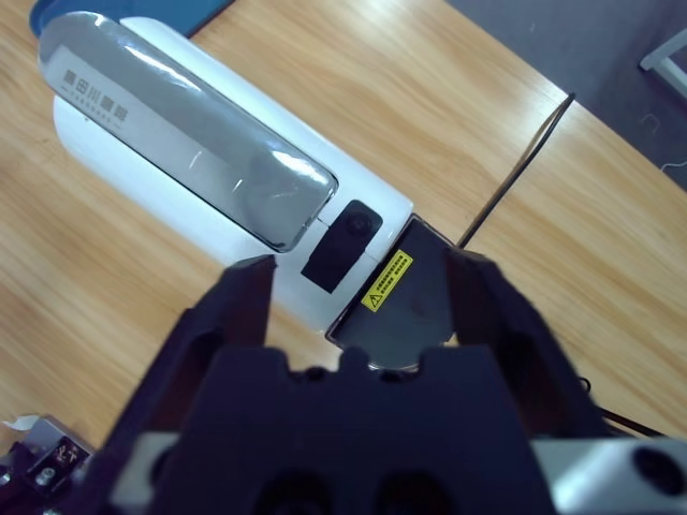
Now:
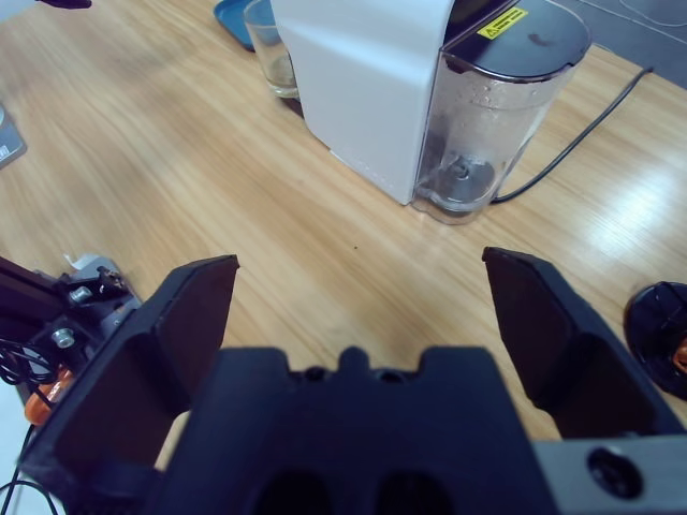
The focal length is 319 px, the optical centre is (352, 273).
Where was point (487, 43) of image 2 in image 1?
[371, 318]
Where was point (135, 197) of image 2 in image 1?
[40, 341]
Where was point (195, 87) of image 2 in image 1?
[46, 166]
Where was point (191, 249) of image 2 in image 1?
[122, 393]
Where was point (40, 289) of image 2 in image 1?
[17, 500]
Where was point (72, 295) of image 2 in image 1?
[38, 481]
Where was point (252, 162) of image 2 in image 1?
[153, 279]
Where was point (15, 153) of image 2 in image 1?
out of view
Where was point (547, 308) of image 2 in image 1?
on the gripper
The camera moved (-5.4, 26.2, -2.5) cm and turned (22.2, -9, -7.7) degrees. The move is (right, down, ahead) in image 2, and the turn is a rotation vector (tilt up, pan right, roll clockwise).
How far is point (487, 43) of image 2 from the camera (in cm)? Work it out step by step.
In image 1: (371, 318)
Lens distortion: small
Without the rotation = (371, 318) rotated by (-22.2, 9, 7.7) degrees = (413, 468)
Shift in y = 468 - 43 = 425 px
Pixels from centre = 468 - 273 = 195 px
Depth = (focal length · move down - pixels from centre · move ahead) / shift = (319 · 26.2 - 195 · (-2.5)) / 425 = (8357.8 - (-487.5)) / 425 = 8845.3 / 425 = 20.8 cm
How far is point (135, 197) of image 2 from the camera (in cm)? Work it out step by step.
In image 1: (40, 341)
Lens distortion: too large to triangulate
Depth by eye ≈ 38.2 cm
